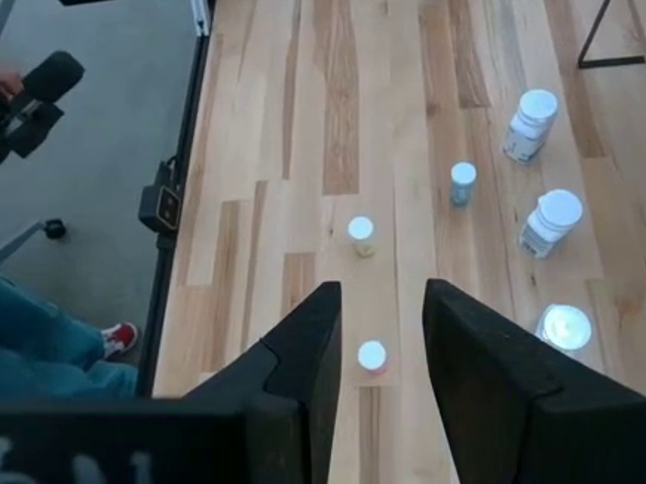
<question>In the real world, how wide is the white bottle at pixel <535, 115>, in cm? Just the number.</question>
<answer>4.1</answer>
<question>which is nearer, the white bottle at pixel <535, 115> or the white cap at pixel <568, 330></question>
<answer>white cap</answer>
